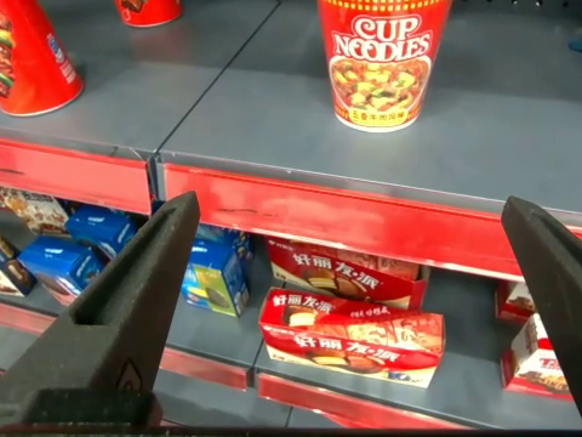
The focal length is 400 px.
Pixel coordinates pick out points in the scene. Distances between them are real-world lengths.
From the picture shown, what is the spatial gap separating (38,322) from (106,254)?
0.193m

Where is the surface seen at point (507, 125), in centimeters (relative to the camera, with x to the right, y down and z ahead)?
(16.6, -7.1, 29.1)

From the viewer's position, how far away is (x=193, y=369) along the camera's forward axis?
0.669 metres

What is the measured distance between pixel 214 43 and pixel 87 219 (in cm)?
40.0

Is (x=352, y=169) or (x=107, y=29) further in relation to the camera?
(x=107, y=29)

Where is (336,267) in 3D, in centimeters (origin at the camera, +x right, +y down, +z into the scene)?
(7.1, 7.5, 60.9)

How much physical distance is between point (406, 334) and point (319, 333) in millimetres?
114

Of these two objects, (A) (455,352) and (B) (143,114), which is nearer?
(B) (143,114)

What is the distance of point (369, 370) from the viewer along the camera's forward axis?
56.1 cm

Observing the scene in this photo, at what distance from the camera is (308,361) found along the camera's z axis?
589mm

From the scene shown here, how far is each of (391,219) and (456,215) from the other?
0.136 feet

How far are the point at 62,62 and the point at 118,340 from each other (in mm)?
334

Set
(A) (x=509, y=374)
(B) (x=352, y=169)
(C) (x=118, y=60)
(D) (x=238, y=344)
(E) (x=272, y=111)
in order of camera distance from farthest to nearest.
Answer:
(D) (x=238, y=344)
(A) (x=509, y=374)
(C) (x=118, y=60)
(E) (x=272, y=111)
(B) (x=352, y=169)

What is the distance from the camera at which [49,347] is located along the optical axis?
0.244 ft

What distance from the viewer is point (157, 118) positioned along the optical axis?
33.2 cm

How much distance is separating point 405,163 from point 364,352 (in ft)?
1.102

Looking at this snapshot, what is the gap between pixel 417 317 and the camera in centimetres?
51.4

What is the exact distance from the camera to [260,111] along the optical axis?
0.327 m

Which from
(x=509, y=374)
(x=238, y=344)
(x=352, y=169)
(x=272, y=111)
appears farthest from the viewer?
(x=238, y=344)

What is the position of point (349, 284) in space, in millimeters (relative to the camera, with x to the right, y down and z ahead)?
(94, 104, 619)

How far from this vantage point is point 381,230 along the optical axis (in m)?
0.266

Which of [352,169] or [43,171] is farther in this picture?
[43,171]

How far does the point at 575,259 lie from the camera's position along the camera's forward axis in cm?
9.0
